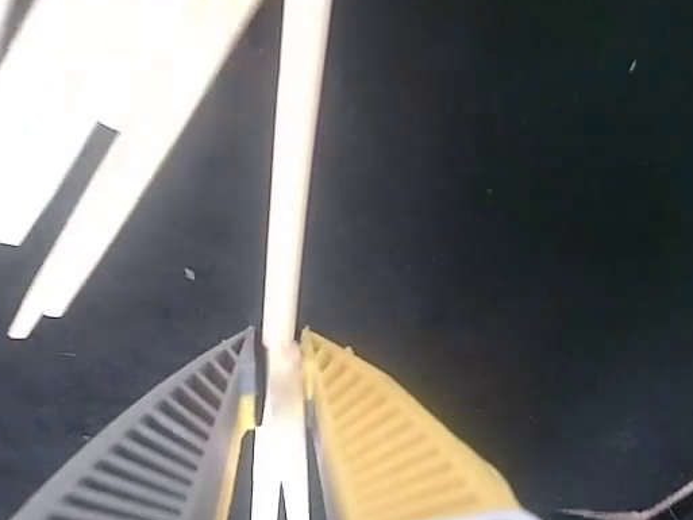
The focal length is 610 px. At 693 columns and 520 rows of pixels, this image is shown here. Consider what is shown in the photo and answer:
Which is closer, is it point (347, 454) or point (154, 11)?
point (347, 454)

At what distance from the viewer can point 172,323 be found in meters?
0.194

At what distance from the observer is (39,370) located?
20.1 cm

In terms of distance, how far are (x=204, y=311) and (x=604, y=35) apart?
0.139 m

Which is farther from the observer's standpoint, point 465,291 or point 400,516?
point 465,291

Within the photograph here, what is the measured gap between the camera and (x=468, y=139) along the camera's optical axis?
0.175 meters

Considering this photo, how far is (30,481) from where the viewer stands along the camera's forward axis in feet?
0.718

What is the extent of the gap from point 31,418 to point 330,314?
10.9cm

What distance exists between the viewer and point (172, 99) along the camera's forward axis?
6.53 inches

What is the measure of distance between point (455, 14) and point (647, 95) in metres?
0.058

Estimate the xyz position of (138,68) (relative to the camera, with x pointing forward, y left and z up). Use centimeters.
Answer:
(16.2, 5.5, 5.1)

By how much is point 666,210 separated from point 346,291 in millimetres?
98

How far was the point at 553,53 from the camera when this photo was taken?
166 millimetres

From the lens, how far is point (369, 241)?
18.5 centimetres

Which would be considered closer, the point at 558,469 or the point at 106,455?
the point at 106,455

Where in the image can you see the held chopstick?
[292,184]

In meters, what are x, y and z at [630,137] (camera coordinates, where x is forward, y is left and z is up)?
(0.175, -0.079, 0.034)

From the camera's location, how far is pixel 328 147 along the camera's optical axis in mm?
174
